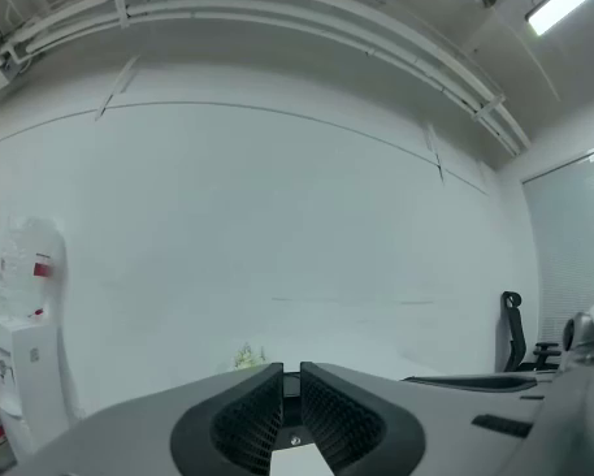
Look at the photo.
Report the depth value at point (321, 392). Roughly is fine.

8 centimeters

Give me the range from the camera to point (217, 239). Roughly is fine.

83 centimeters

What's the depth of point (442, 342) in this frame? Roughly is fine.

101 centimeters

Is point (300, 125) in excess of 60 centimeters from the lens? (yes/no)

Yes

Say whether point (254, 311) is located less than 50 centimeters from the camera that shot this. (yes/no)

No

